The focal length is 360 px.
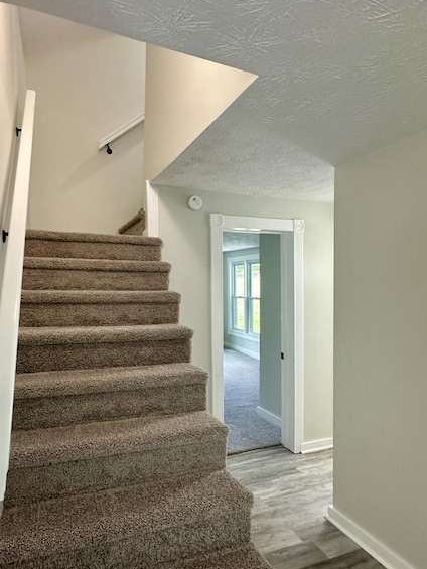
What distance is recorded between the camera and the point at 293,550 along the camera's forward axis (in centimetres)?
192

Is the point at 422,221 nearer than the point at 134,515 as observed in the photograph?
No

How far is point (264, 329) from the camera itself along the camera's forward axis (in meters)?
3.90

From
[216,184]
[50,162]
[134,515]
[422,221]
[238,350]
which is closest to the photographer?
[134,515]

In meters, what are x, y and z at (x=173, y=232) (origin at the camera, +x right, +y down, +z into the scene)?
(-0.31, -0.39, 2.65)

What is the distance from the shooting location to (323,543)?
78.6 inches

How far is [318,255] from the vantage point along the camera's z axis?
10.6 feet

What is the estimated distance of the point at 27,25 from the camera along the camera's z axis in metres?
2.91

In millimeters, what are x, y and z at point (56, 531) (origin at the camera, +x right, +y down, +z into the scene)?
(-498, 782, 1055)

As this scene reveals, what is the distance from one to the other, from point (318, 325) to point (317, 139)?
181 centimetres

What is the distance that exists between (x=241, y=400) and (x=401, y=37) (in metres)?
4.26

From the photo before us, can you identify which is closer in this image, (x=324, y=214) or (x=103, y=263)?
(x=103, y=263)

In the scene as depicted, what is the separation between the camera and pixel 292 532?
2.08 metres

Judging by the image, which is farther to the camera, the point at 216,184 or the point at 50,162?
the point at 50,162

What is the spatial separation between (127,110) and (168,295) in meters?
2.39

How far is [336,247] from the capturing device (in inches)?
88.4

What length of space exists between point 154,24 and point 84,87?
9.24ft

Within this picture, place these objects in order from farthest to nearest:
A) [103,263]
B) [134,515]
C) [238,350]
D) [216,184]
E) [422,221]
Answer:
[238,350] → [216,184] → [103,263] → [422,221] → [134,515]

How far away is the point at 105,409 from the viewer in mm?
1509

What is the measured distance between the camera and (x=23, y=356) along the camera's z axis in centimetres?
156

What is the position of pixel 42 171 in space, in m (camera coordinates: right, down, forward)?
(-1.60, -1.04, 3.18)

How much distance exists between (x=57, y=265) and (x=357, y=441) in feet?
6.62

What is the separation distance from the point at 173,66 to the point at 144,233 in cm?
112
